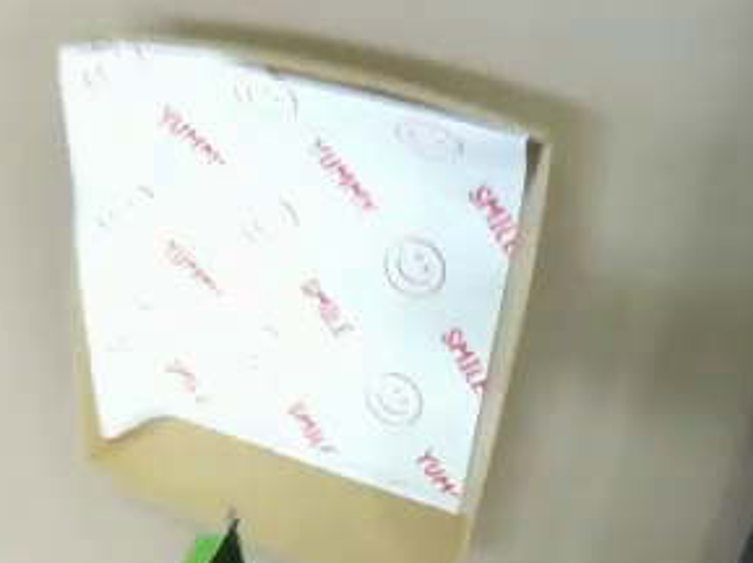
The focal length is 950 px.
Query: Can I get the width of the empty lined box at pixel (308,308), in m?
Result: around 0.133 m
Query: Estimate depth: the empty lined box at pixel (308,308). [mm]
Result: around 281 mm
